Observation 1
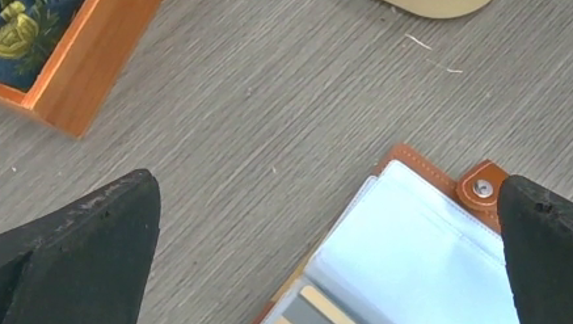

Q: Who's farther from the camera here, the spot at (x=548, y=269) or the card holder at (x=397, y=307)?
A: The card holder at (x=397, y=307)
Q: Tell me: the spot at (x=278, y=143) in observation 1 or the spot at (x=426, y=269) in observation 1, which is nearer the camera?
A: The spot at (x=426, y=269) in observation 1
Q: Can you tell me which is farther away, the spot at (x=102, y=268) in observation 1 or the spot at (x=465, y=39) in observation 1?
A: The spot at (x=465, y=39) in observation 1
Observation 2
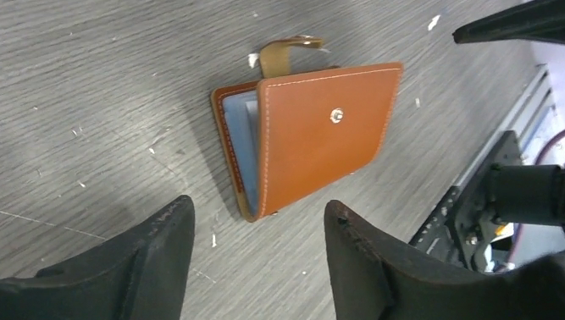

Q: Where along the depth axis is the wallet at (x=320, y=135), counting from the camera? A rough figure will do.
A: 20 cm
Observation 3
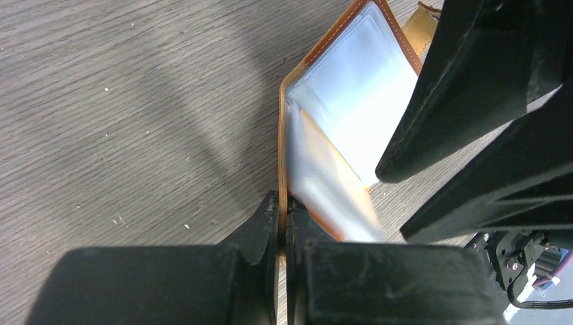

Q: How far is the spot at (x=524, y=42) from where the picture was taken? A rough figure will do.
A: 9 cm
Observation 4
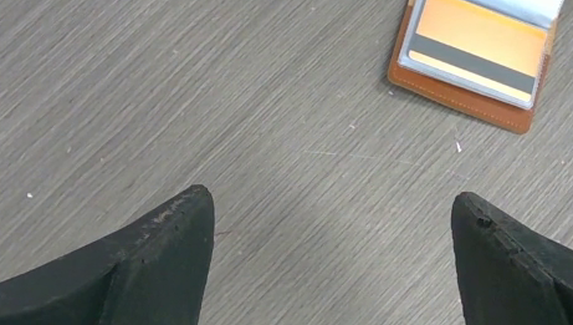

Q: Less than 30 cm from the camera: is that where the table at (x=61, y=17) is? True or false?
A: False
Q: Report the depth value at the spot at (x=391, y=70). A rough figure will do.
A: 34 cm
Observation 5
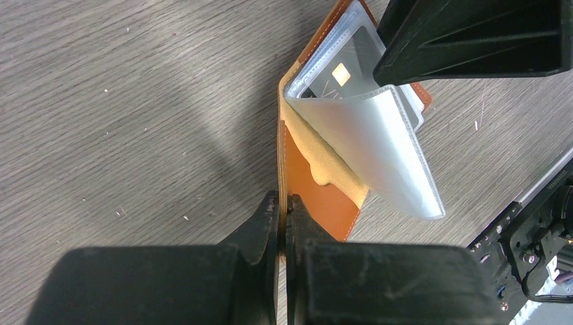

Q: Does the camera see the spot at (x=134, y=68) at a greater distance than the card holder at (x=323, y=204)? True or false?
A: False
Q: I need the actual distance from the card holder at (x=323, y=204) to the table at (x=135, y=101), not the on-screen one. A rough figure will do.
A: 12 cm
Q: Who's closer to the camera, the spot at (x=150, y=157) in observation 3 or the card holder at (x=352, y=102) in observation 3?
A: The spot at (x=150, y=157) in observation 3
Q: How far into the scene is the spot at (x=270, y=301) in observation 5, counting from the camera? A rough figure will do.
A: 6 cm
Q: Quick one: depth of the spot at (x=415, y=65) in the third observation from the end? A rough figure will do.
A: 18 cm
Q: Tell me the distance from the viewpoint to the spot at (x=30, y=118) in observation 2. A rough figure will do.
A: 14 cm
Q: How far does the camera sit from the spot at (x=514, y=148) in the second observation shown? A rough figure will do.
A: 47 cm
